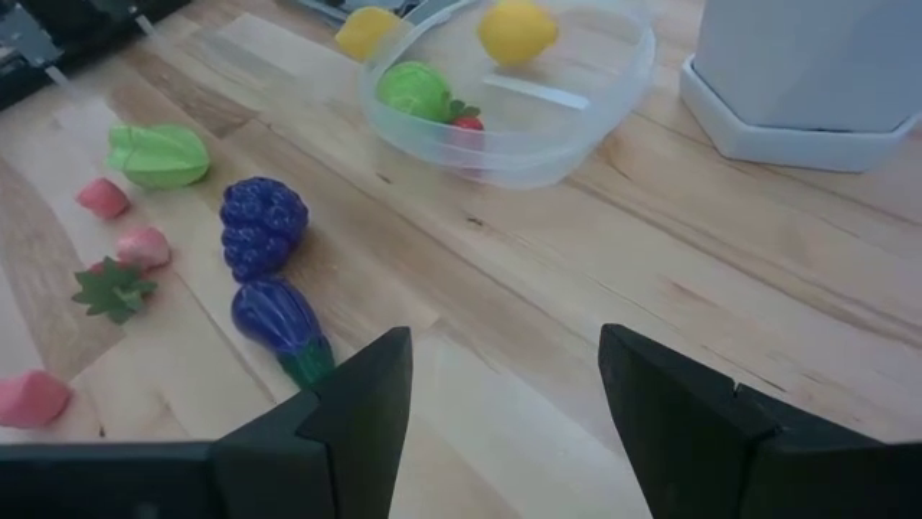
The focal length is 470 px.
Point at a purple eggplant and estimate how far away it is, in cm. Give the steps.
Location: (274, 315)
Edges: (266, 348), (308, 306)
Apparent span = √((308 − 266)² + (348 − 306)²) = 59 px
Real span ≈ 2.8 cm
Distance = focal length × real span ÷ apparent span = 470 × 2.8 ÷ 59 = 22.3 cm
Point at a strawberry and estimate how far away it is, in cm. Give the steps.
Location: (101, 196)
Edges: (91, 211), (117, 186)
Apparent span = √((117 − 91)² + (211 − 186)²) = 36 px
Real span ≈ 2.5 cm
Distance = focal length × real span ÷ apparent span = 470 × 2.5 ÷ 36 = 32.6 cm
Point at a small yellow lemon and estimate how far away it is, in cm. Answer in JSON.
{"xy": [516, 30], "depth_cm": 32.3}
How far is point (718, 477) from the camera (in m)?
0.06
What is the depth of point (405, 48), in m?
0.34
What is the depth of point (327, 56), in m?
0.43
